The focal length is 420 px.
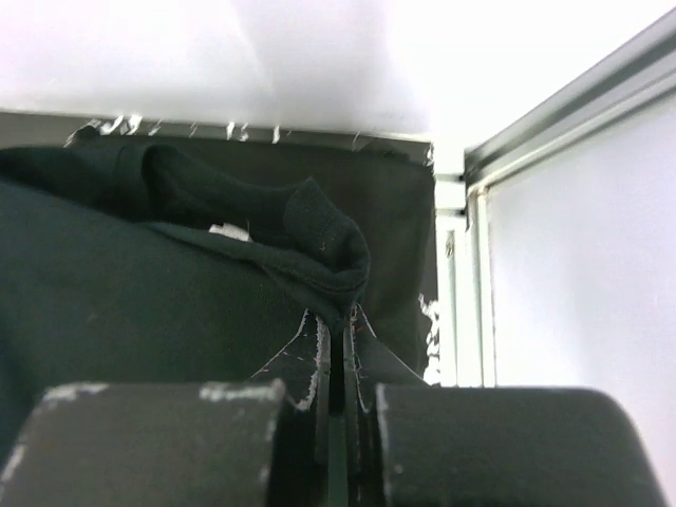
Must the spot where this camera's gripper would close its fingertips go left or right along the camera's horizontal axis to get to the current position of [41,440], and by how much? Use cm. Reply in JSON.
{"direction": "left", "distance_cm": 2.2}

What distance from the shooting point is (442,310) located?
0.319 meters

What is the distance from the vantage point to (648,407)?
0.210m

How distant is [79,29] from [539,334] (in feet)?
1.071

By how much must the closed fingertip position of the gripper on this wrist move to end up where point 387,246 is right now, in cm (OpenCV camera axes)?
(3.3, -2.7, 14.4)

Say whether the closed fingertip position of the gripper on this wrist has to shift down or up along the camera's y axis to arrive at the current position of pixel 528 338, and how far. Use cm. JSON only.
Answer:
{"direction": "down", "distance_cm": 4.0}

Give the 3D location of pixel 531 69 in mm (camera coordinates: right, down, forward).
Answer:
(107, -106, 231)

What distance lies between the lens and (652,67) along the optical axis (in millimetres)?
195

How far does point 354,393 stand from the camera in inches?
2.88

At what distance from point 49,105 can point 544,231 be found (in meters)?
0.348

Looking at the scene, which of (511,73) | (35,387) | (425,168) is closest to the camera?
(35,387)

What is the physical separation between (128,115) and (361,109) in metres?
0.163

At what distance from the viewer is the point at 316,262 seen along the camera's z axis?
147mm

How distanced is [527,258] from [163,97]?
27.6 cm

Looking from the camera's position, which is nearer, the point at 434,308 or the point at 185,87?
the point at 185,87

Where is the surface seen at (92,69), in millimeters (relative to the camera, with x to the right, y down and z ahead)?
(-142, -107, 232)

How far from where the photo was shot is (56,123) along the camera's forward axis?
0.282 metres

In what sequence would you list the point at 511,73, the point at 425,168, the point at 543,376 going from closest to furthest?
the point at 511,73
the point at 543,376
the point at 425,168

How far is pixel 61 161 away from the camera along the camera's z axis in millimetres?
219

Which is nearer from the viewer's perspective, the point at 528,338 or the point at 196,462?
the point at 196,462

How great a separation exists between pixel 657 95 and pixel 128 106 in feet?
1.011

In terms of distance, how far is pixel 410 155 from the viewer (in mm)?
325

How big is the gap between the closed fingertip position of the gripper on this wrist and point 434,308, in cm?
18.1

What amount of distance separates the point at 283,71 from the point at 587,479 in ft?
0.803

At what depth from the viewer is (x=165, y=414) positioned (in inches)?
1.30

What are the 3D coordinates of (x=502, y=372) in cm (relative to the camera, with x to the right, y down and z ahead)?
(12.6, 9.0, 32.4)

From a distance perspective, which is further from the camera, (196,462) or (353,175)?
(353,175)
